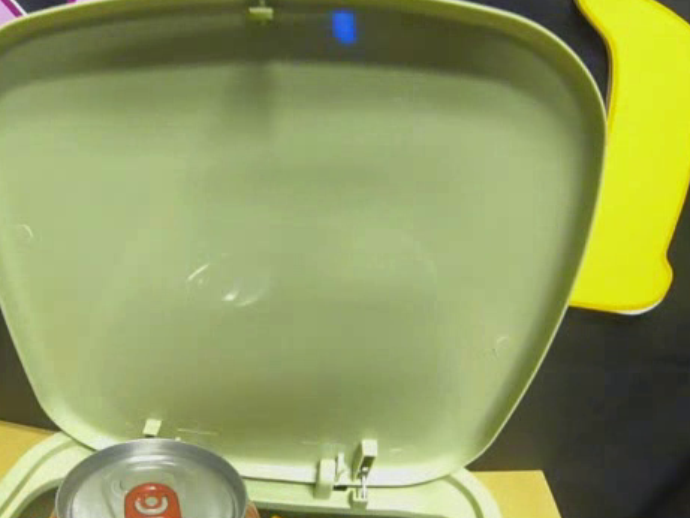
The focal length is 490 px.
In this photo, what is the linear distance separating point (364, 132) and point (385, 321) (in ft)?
0.213

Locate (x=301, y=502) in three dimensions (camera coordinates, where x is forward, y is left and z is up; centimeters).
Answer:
(17.3, 1.0, -11.0)

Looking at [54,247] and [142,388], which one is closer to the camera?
[54,247]

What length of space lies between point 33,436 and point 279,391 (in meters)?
0.491

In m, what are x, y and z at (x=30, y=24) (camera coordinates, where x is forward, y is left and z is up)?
(0.098, 0.075, 0.079)

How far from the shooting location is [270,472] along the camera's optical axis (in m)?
0.178

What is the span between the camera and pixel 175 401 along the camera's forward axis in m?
0.165

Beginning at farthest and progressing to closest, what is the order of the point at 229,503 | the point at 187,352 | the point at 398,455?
the point at 398,455 > the point at 187,352 > the point at 229,503

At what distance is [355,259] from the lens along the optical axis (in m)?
0.143

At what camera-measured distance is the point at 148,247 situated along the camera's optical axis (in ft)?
0.450

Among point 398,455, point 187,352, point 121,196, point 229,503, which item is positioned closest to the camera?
point 229,503

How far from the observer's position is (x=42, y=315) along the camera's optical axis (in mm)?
144

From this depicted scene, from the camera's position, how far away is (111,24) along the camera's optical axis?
4.15 inches

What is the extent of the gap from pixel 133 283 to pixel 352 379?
0.271 ft

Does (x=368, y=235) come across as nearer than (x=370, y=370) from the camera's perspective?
Yes

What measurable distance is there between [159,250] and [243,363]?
53mm

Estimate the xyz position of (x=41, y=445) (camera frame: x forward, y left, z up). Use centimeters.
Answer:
(15.8, 12.4, -9.0)

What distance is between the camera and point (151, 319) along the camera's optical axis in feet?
0.488

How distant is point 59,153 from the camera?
120 millimetres

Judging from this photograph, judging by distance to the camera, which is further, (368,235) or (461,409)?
(461,409)

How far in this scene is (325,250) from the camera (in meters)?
0.142

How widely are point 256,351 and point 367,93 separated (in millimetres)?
98

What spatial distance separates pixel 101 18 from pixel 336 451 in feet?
0.609
